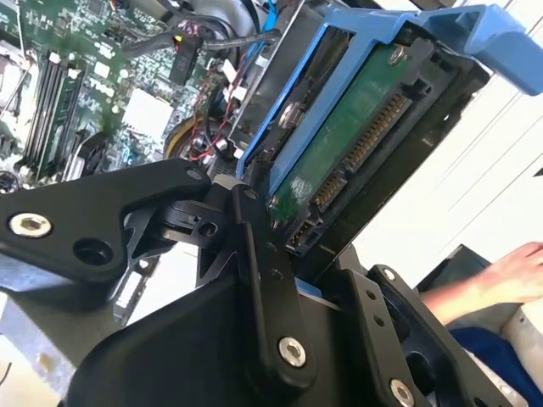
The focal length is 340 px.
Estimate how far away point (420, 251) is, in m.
0.502
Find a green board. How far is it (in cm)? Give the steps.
Pixel: (377, 76)
Edge pixels: (278, 220), (387, 62)
Size in the image = sqrt((387 - 278)^2 + (220 - 62)^2) = 192 px
True size: about 6.2 cm
Distance = focal length * true size / size in the image = 340 * 6.2 / 192 = 11.0 cm
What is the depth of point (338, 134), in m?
0.108
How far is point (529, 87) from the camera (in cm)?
8.0
